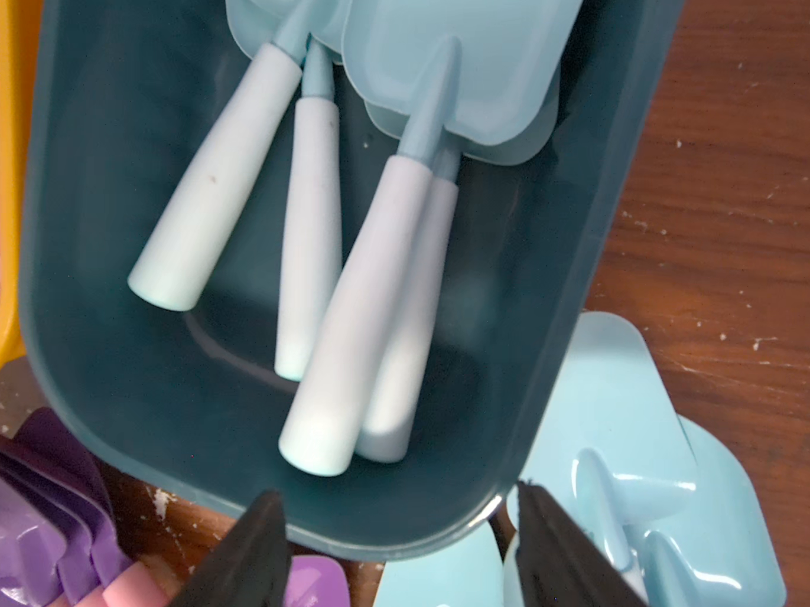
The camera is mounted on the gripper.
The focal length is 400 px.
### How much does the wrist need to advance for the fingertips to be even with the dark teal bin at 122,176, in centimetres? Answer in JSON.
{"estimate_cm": 9}

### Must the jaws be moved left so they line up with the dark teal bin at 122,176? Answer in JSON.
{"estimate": true}

